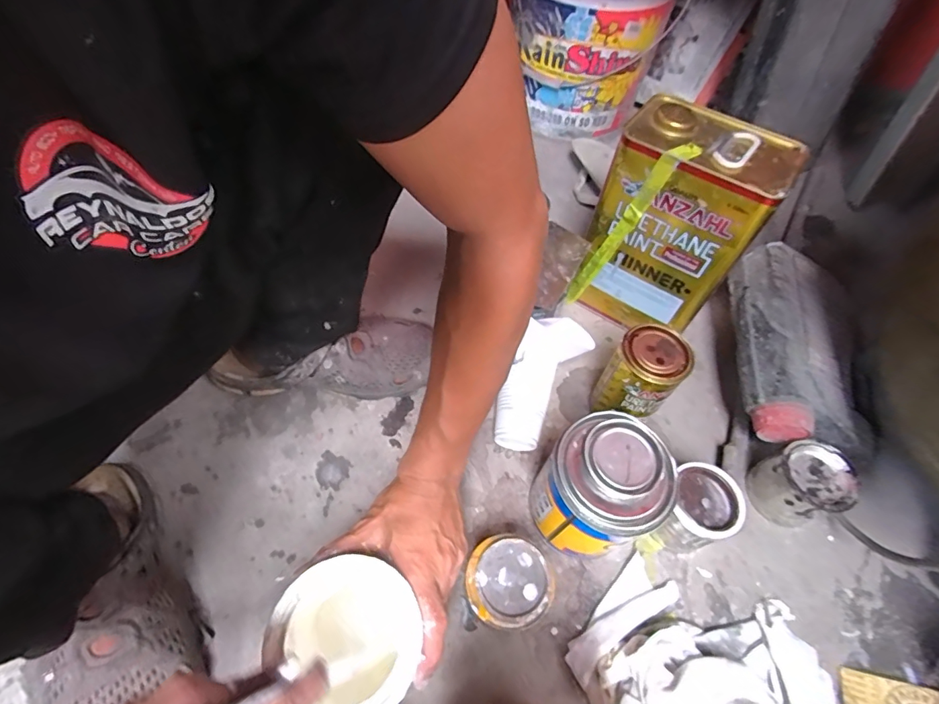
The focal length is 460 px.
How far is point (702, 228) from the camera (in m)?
0.494
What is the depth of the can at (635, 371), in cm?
51.0
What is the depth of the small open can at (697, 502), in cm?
46.9
